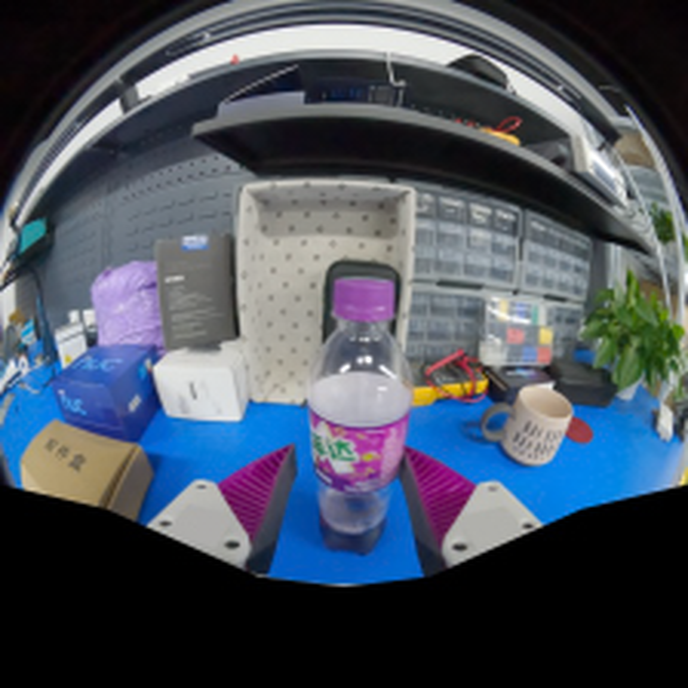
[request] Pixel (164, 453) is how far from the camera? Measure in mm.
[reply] 293
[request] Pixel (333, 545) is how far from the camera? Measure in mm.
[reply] 190
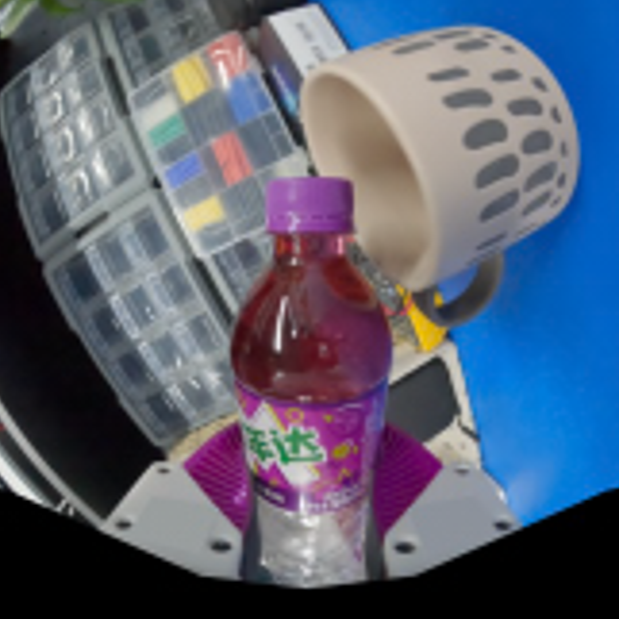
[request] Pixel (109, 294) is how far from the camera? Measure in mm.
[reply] 332
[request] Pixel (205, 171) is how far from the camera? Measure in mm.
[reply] 281
